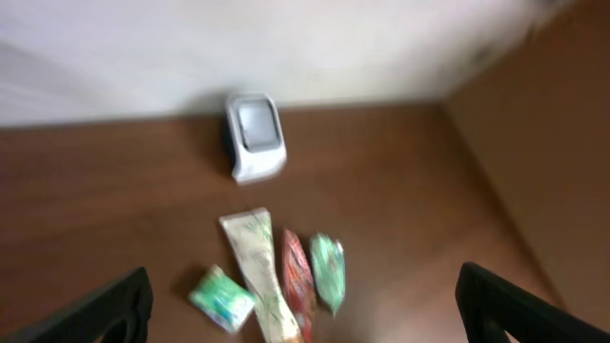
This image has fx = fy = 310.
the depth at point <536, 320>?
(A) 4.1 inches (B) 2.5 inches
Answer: B
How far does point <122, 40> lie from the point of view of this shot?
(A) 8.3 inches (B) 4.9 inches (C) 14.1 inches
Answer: C
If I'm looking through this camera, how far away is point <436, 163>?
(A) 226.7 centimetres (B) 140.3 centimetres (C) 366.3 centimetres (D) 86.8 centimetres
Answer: D
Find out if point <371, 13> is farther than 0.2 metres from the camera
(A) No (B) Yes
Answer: B
